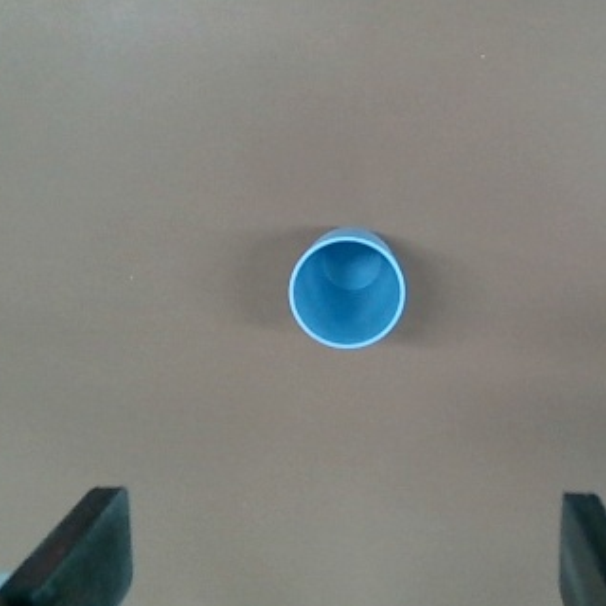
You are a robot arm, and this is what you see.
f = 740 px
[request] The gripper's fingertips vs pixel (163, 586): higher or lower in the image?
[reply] higher
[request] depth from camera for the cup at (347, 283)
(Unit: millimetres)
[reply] 602
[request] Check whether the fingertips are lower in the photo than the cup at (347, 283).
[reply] yes
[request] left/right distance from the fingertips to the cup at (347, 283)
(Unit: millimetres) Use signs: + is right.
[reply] -29
